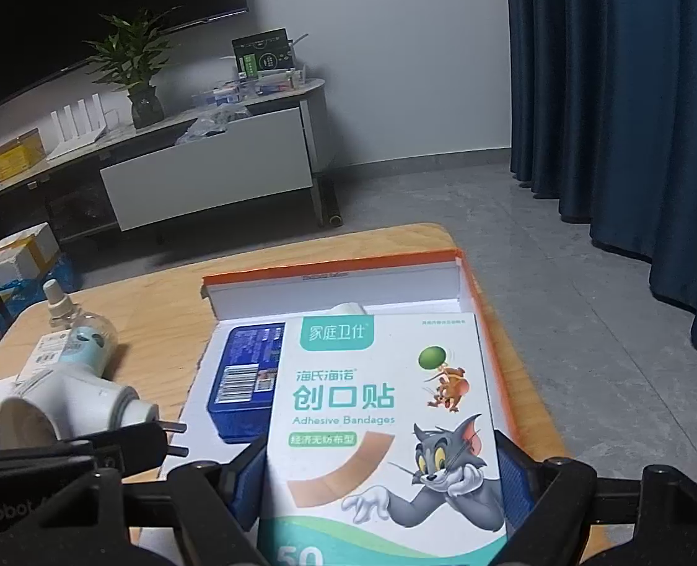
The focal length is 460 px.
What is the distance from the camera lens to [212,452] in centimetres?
29.0

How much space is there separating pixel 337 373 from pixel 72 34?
68.70 inches

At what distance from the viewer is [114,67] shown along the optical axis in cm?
122.8

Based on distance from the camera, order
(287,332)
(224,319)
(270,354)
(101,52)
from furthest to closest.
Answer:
(101,52), (224,319), (270,354), (287,332)

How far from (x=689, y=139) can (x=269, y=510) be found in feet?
3.388

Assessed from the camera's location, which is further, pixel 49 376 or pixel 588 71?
pixel 588 71

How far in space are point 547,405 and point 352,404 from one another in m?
0.732

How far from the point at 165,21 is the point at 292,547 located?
1.646m

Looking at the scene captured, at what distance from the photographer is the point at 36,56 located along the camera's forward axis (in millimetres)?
1259

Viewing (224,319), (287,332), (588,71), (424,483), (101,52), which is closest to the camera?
(424,483)

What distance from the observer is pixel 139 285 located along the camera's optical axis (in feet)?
1.716

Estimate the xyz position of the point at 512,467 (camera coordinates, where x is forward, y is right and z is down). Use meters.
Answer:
(0.102, 0.040, 0.045)

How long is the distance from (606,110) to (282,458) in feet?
3.998

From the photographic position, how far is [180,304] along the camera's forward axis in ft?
1.533

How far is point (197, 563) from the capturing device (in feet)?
0.189

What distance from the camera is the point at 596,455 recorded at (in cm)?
63.5

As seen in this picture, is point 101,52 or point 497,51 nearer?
point 101,52

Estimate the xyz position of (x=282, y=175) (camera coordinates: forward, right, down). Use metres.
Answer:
(1.251, -0.184, -0.298)

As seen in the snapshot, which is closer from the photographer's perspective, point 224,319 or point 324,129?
point 224,319

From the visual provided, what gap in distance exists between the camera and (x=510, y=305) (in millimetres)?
1010

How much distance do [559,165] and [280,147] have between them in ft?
2.891

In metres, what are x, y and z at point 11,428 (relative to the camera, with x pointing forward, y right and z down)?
(0.141, -0.135, 0.052)

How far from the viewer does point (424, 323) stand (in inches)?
5.78
